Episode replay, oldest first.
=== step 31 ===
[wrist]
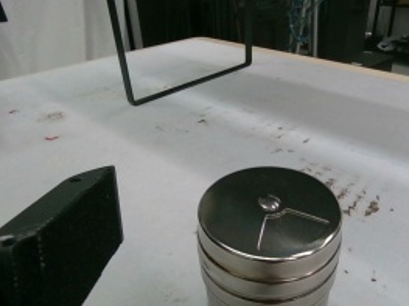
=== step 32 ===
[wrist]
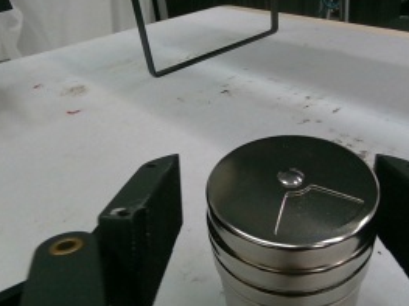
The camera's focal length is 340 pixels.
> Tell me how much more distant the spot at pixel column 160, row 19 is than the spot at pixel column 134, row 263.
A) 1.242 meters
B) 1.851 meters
B
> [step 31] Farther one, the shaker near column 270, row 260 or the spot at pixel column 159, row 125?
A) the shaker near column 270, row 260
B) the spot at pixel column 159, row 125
B
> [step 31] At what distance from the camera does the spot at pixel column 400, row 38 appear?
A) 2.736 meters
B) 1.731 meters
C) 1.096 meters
A
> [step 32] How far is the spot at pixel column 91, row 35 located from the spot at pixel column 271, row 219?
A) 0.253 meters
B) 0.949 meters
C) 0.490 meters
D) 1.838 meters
D
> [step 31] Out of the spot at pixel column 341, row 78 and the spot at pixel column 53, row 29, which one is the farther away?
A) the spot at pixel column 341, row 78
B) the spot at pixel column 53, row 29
B
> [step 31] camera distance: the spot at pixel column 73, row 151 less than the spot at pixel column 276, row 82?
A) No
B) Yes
B
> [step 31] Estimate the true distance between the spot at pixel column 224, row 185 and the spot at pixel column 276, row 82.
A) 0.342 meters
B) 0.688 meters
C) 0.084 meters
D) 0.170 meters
A
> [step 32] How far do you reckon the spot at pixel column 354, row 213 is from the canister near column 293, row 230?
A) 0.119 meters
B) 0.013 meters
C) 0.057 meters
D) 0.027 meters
B
